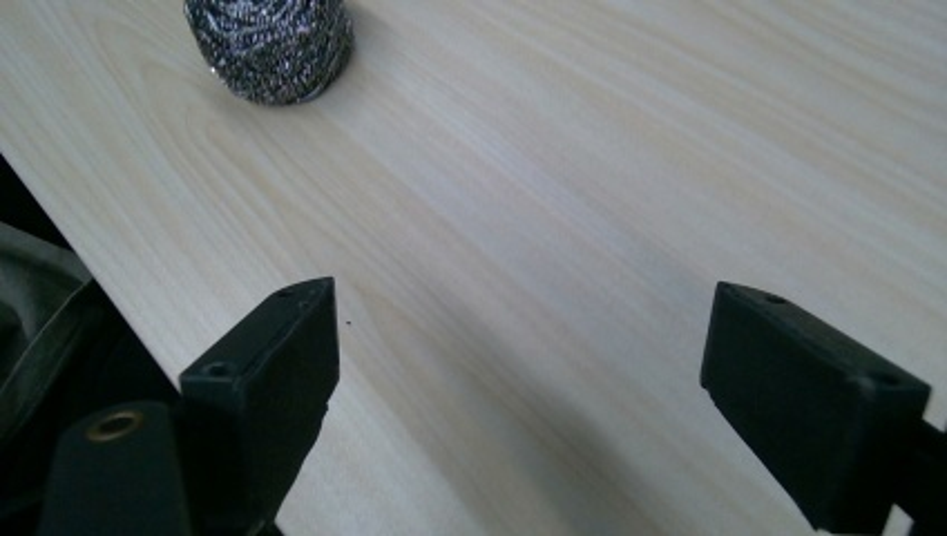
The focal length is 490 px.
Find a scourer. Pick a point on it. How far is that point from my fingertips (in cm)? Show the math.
Where the fingertips would meet: at (511, 296), depth ≈ 11.2 cm
Scourer: at (269, 45), depth ≈ 17.3 cm
Forward = object depth - fingertip depth = 17.3 - 11.2 = 6.1 cm
Right of the fingertips ≈ -8.2 cm
Down from the fingertips ≈ -8.6 cm
Distance = sqrt(forward^2 + right^2 + down^2) = sqrt(6.1^2 + (-8.2)^2 + (-8.6)^2) = 13.4 cm
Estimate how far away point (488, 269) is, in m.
0.170
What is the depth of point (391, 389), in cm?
15.9
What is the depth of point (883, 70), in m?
0.182
